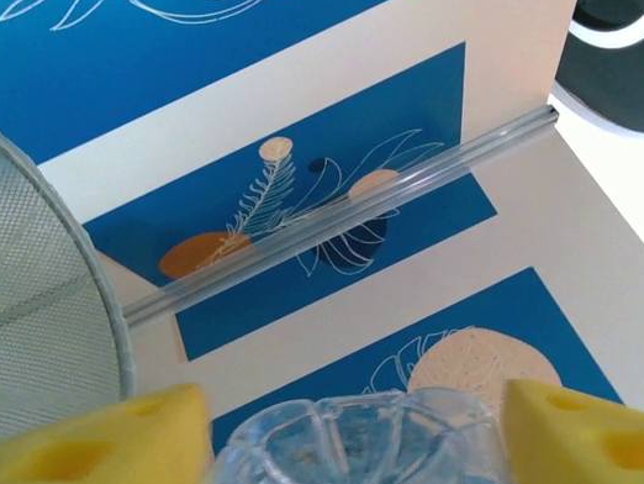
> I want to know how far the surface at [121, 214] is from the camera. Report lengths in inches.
approx. 27 in
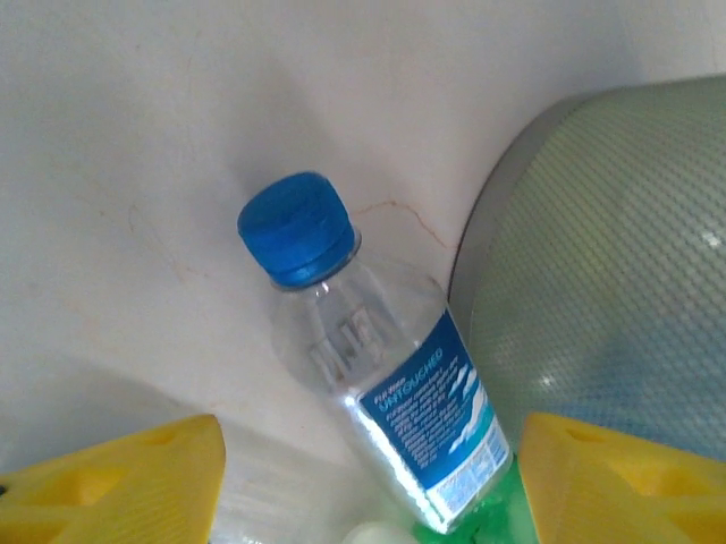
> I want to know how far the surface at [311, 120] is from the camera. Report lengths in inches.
approx. 6 in
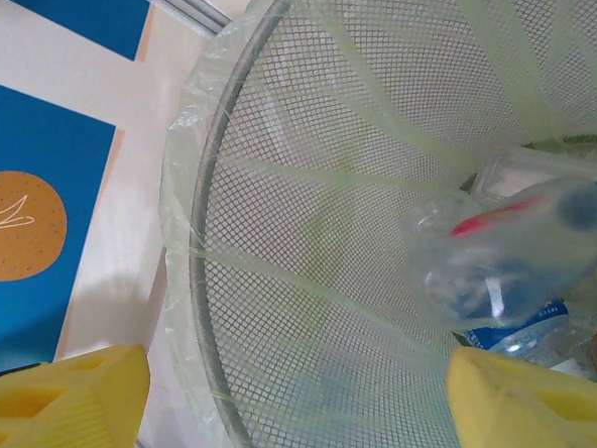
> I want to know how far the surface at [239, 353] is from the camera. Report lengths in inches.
approx. 7 in
